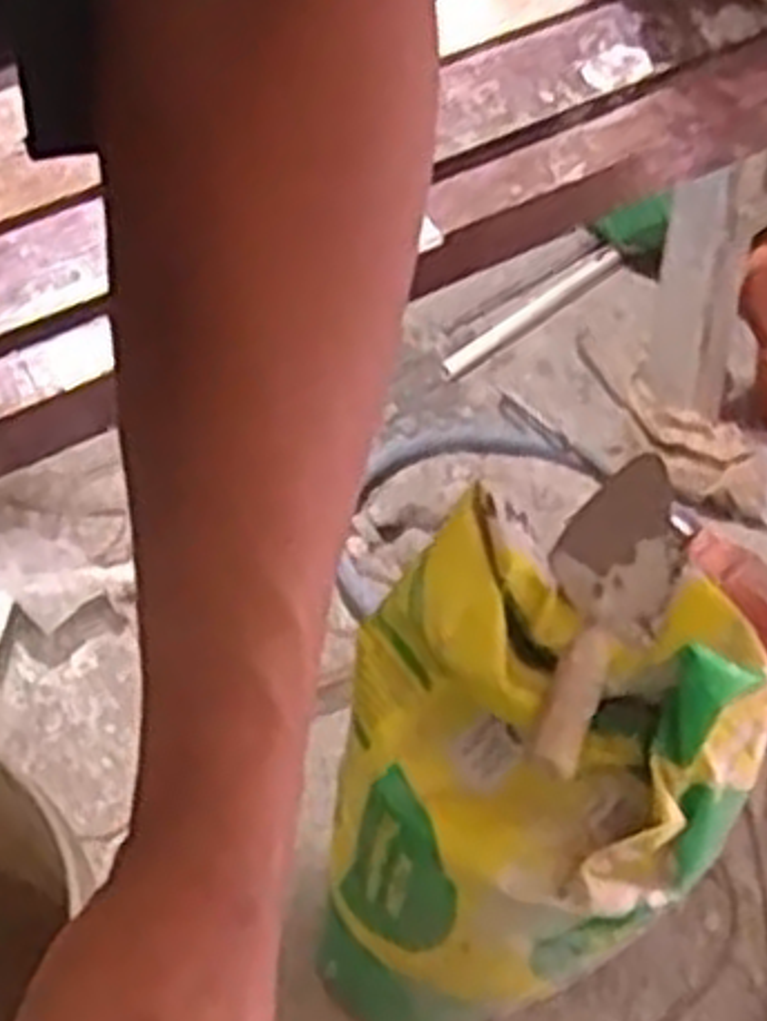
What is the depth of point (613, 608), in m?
1.071
